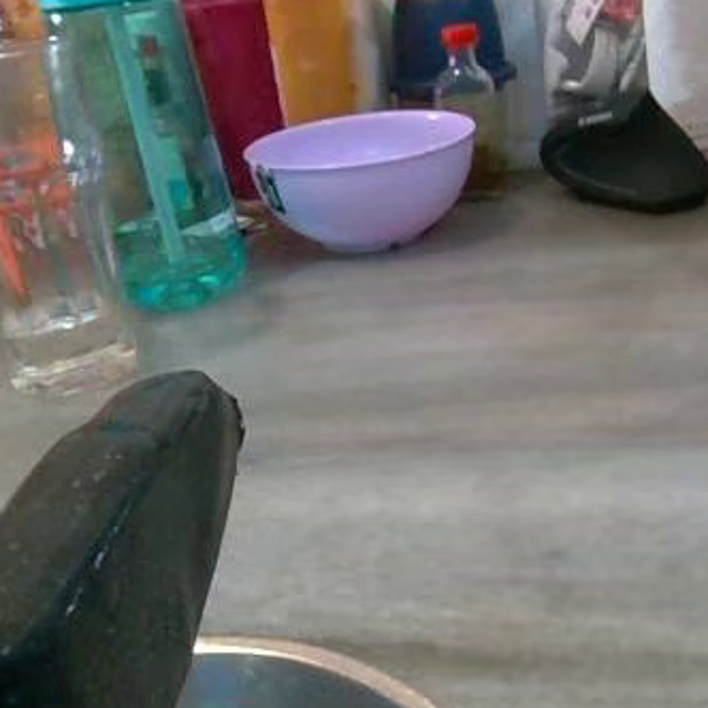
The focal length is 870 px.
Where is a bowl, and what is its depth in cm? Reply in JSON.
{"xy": [361, 182], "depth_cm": 46.1}
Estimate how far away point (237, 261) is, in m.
0.48
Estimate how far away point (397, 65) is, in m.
0.57
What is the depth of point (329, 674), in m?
0.17
